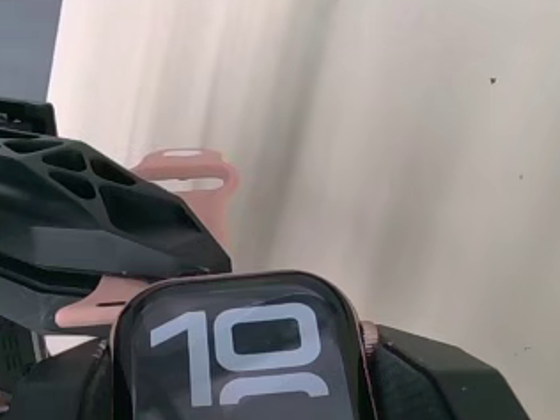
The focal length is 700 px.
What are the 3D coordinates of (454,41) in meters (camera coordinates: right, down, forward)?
(0.043, -0.042, 0.191)

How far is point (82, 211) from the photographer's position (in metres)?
0.111

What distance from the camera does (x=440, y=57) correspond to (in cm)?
19.4

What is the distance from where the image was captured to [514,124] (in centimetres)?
16.9

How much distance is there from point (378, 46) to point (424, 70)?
0.025 metres

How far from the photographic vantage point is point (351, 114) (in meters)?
0.225

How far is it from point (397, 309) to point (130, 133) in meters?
0.268

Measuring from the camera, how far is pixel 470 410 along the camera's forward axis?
0.074m

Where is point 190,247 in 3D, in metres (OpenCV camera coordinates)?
(-0.015, 0.006, 0.114)

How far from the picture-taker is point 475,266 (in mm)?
171

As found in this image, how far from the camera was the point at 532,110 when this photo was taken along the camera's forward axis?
166 millimetres

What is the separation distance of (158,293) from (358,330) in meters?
0.029

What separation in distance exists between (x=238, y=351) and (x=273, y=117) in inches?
7.13

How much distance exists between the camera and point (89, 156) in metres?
0.124

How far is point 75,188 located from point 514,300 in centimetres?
9.8

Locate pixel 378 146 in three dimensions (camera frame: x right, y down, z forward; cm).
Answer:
(2.7, -1.8, 21.0)

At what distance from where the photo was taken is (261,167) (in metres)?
0.269
